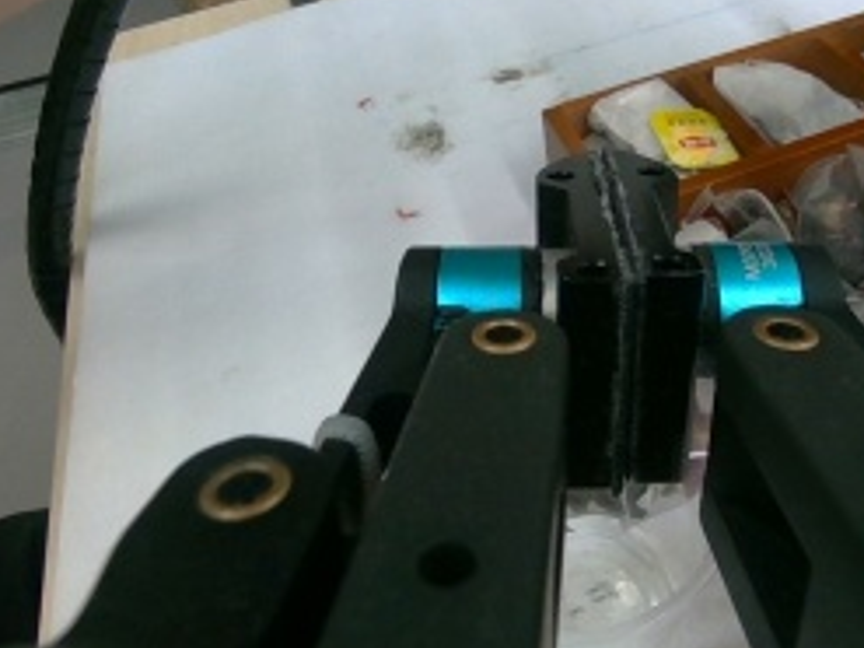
Side to side, the width of the yellow tea bag is about 2.6 cm.
The range from the camera to the yellow tea bag is 28.7 cm.
